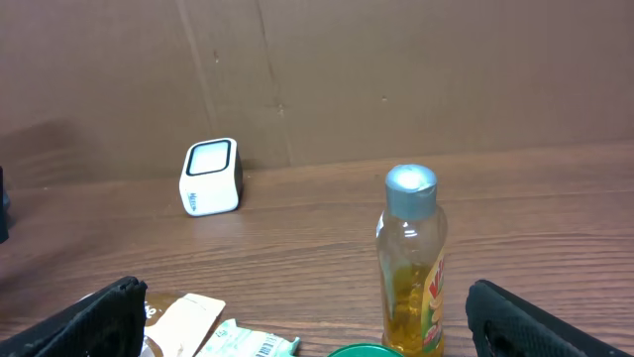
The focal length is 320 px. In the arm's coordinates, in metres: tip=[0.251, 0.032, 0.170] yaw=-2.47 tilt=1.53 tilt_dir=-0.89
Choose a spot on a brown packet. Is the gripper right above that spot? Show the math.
Brown packet: at (181, 313)
Where the gripper would land: below the image
Error right in the image ≈ -0.156 m
Error up in the image ≈ 0.149 m
Image right, in the arm's axes = (cos(yaw), sin(yaw)) = (cos(-2.47), sin(-2.47)) = (-0.783, -0.622)
Image up, in the arm's axes = (-sin(yaw), cos(yaw)) = (0.622, -0.783)
Move = error right × image right + error up × image up = -0.156 × (-0.783, -0.622) + 0.149 × (0.622, -0.783) = (0.215, -0.020) m
Target = tip + move = (0.251, 0.032) + (0.215, -0.020) = (0.466, 0.012) m
Length of the move = √(0.215² + (-0.020)²) = 0.216 m
Lined up (within 0.02 m)? 0.216 ≥ 0.02, so no
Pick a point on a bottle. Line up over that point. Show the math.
Bottle: at (412, 221)
Where the gripper would land: below the image
Error right in the image ≈ 0.053 m
Error up in the image ≈ 0.094 m
Image right, in the arm's axes = (cos(yaw), sin(yaw)) = (cos(-2.47), sin(-2.47)) = (-0.783, -0.622)
Image up, in the arm's axes = (-sin(yaw), cos(yaw)) = (0.622, -0.783)
Move = error right × image right + error up × image up = 0.053 × (-0.783, -0.622) + 0.094 × (0.622, -0.783) = (0.017, -0.107) m
Target = tip + move = (0.251, 0.032) + (0.017, -0.107) = (0.268, -0.075) m
Length of the move = √(0.017² + (-0.107)²) = 0.108 m
Already lined up (within 0.02 m)? 0.108 ≥ 0.02, so no
